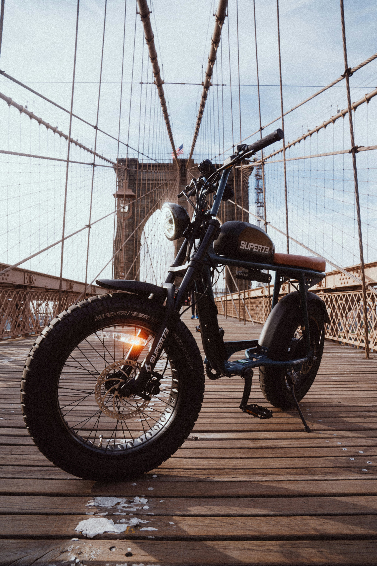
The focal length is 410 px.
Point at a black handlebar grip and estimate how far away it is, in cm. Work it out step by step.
Position in the image: (266, 141)
Edge pixels: (246, 150), (283, 132)
Size in the image = √((283 - 246)² + (150 - 132)²) = 41 px
True size ≈ 13.1 cm
Distance from the camera = focal length × true size / size in the image = 410 × 13.1 / 41 = 131.0 cm
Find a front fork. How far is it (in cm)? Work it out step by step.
Position in the image: (172, 312)
Edge pixels: (131, 393), (215, 220)
Size in the image = √((215 - 131)² + (393 - 220)²) = 192 px
True size ≈ 54.7 cm
Distance from the camera = focal length × true size / size in the image = 410 × 54.7 / 192 = 116.8 cm
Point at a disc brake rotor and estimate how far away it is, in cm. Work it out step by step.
Position in the image: (113, 394)
Edge pixels: (113, 362), (122, 420)
Size in the image = √((122 - 113)² + (420 - 362)²) = 59 px
True size ≈ 16.6 cm
Distance from the camera = focal length × true size / size in the image = 410 × 16.6 / 59 = 115.4 cm
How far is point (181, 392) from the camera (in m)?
1.173
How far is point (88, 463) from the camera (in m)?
1.062
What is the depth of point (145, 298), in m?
1.163
